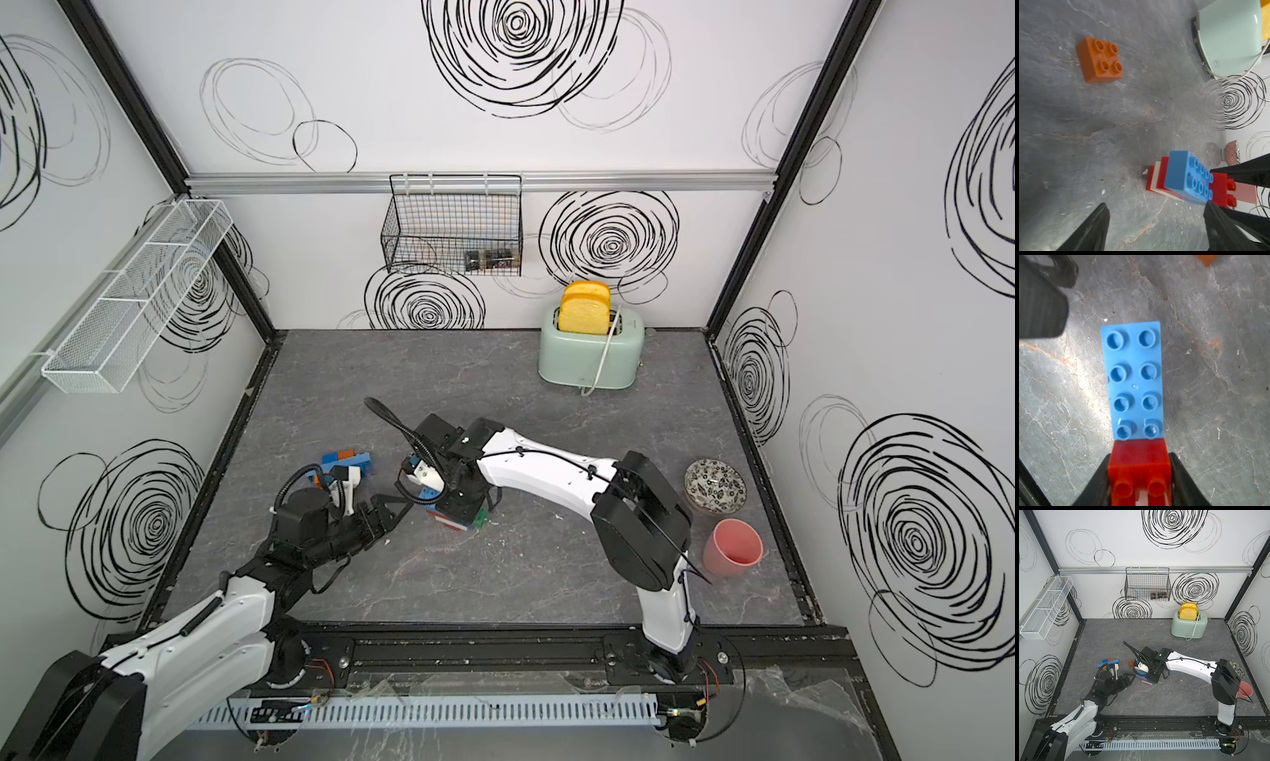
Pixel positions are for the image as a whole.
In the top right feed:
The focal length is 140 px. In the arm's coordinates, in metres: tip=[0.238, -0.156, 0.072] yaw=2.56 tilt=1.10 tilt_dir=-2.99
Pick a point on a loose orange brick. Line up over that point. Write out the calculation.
Loose orange brick: at (1099, 61)
Spot straight below the gripper: (1098, 191)
Gap right in the picture ≈ -0.018 m
Gap up in the picture ≈ 0.109 m
Picture right, in the arm's axes = (cos(yaw), sin(yaw)) = (cos(2.56), sin(2.56)) = (-0.836, 0.549)
Picture up, in the arm's axes = (-sin(yaw), cos(yaw)) = (-0.549, -0.836)
Move = gap right · picture right + gap up · picture up = -0.018 · (-0.836, 0.549) + 0.109 · (-0.549, -0.836) = (-0.045, -0.101) m
New position = tip + move = (0.238, -0.156) + (-0.045, -0.101) = (0.193, -0.257) m
Distance to move = √((-0.045)² + (-0.101)²) = 0.111 m
Lined up to begin with (within 0.02 m)? 0.111 ≥ 0.02, so no
